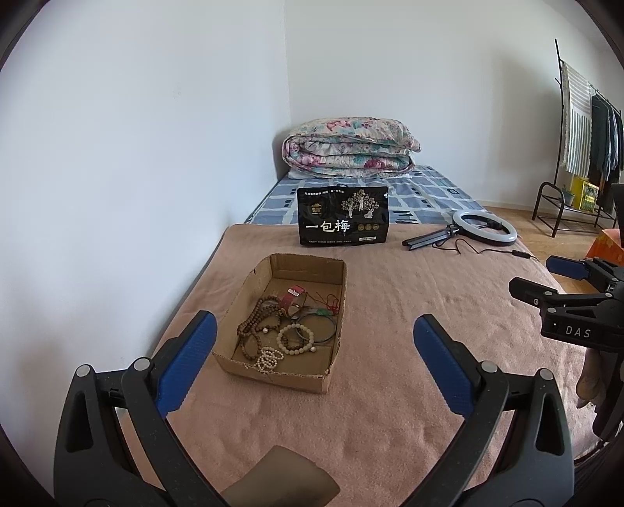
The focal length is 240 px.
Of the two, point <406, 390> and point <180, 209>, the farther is point <180, 209>.
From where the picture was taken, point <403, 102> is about 1378 mm away.
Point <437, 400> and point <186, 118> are 735 mm apart.
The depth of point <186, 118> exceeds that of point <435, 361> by 371 mm.
